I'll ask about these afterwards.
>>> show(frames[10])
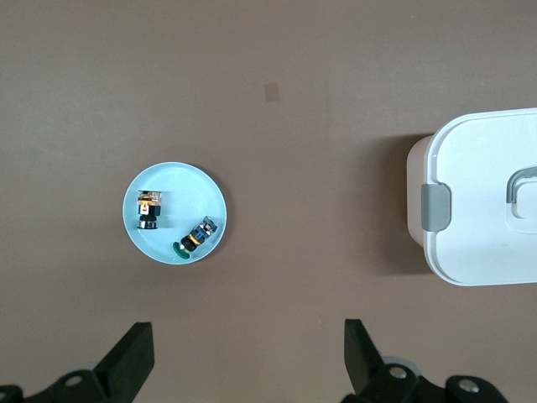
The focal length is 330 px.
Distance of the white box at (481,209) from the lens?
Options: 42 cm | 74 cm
42 cm
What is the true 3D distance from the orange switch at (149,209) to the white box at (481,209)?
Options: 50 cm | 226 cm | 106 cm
50 cm
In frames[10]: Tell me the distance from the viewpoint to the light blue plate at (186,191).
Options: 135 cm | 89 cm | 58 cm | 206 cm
58 cm
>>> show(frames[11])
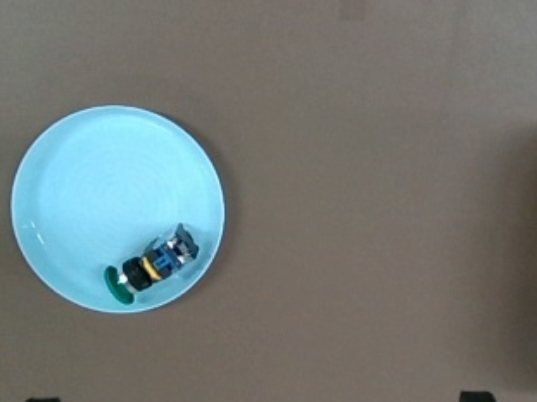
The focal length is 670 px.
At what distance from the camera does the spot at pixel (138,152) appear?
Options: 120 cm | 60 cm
60 cm
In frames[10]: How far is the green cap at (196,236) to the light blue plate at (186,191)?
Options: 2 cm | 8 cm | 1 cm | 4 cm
8 cm
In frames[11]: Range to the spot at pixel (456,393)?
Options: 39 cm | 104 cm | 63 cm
63 cm
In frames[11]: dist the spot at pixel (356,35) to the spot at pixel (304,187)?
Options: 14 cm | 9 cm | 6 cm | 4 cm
14 cm
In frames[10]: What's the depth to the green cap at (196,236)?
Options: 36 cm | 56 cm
56 cm
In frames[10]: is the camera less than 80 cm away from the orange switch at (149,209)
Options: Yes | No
Yes
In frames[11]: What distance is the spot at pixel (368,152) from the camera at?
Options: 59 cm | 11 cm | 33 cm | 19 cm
59 cm
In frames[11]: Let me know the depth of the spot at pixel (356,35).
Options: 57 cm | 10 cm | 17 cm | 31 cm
57 cm
